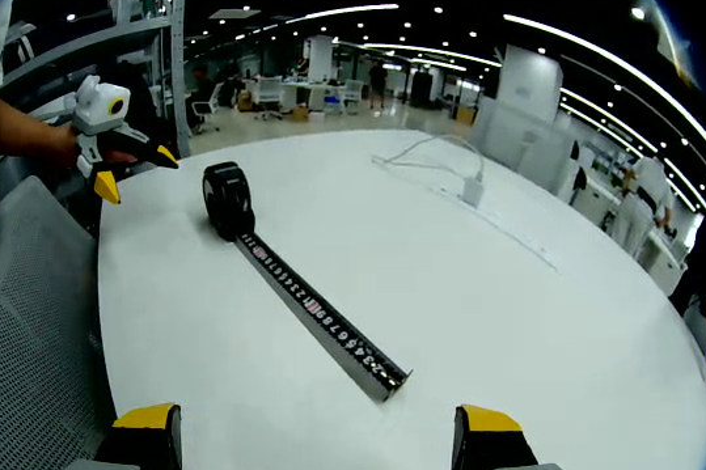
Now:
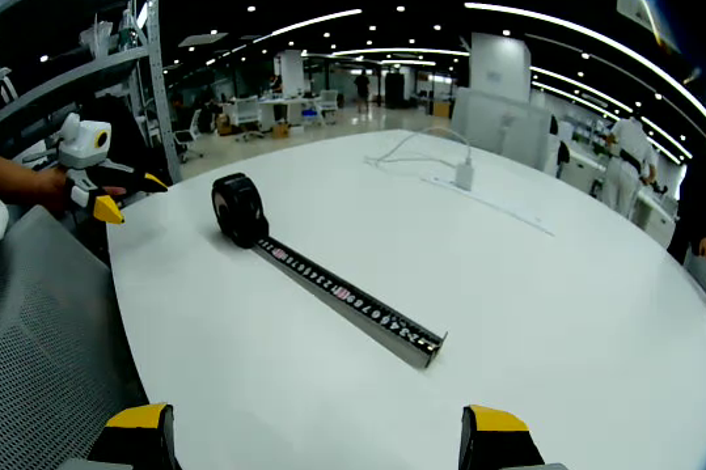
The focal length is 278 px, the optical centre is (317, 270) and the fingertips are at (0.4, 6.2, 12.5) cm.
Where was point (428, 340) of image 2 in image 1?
[391, 374]
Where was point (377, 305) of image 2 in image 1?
[346, 326]
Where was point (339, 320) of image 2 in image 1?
[306, 334]
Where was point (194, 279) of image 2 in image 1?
[172, 269]
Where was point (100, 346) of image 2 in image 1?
[75, 329]
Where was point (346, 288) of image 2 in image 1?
[318, 302]
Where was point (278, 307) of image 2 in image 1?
[247, 311]
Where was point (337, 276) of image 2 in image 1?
[311, 287]
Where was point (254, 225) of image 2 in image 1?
[239, 219]
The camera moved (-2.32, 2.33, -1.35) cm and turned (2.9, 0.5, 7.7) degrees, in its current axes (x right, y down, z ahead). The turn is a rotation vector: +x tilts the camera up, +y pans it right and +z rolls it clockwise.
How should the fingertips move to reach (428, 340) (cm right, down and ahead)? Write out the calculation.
Same point in image 1: (391, 374)
Lens distortion: small
With the camera's turn undone = (391, 374) rotated by (-2.9, -0.5, -7.7) degrees = (404, 379)
Shift in y = 379 - 340 = 39 px
Pixels from centre = 379 - 270 = 109 px
Depth = (focal length × move down - pixels from centre × move ahead) / shift = (278 × 2.33 - 109 × (-1.35)) / 39 = (647.74 - (-147.15)) / 39 = 794.89 / 39 = 20.4 cm
Right of the camera ≈ 8.8 cm
Down from the camera ≈ 5.6 cm
Offset = (right, down, depth) - fingertips = (8.8, 5.6, 20.4) - (0.4, 6.2, 12.5) = (8.4, -0.6, 7.9) cm
Between the fingers? no
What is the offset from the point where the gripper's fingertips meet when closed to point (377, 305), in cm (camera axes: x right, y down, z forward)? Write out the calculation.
Same point in image 1: (346, 326)
Lens distortion: small
With the camera's turn undone = (346, 326) rotated by (-2.9, -0.5, -7.7) degrees = (352, 336)
Shift in y = 336 - 305 = 31 px
Pixels from centre = 336 - 270 = 66 px
Depth = (focal length × move down - pixels from centre × move ahead) / shift = (278 × 2.33 - 66 × (-1.35)) / 31 = (647.74 - (-89.1)) / 31 = 736.84 / 31 = 23.8 cm
Right of the camera ≈ 5.3 cm
Down from the camera ≈ 3.1 cm
Offset = (right, down, depth) - fingertips = (5.3, 3.1, 23.8) - (0.4, 6.2, 12.5) = (4.9, -3.1, 11.3) cm
Between the fingers? no
